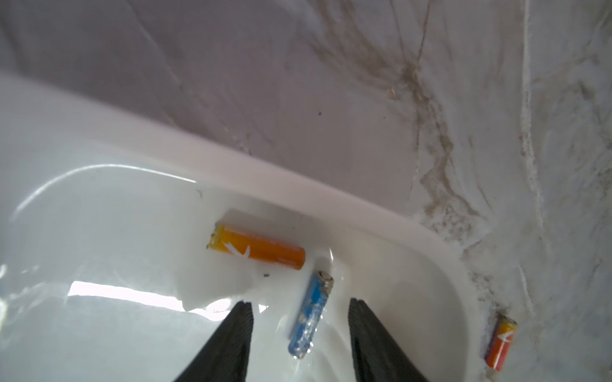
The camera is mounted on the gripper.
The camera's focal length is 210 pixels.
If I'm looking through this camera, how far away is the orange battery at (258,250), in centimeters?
9.9
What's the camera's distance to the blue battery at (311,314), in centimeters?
11.4
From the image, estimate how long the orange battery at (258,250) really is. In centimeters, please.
4.5
